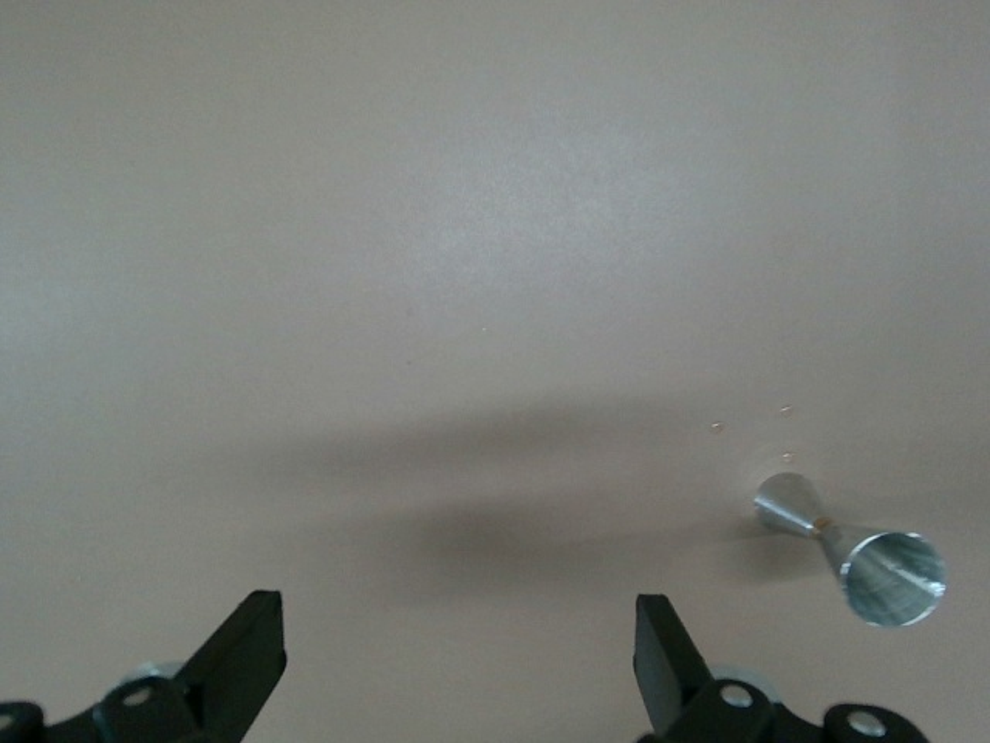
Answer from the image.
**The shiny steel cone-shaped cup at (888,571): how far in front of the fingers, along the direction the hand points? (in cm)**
13.4 cm

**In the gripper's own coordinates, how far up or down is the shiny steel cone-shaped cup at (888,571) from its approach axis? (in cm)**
down: 4.8 cm

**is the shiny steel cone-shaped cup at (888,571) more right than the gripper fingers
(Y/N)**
Y

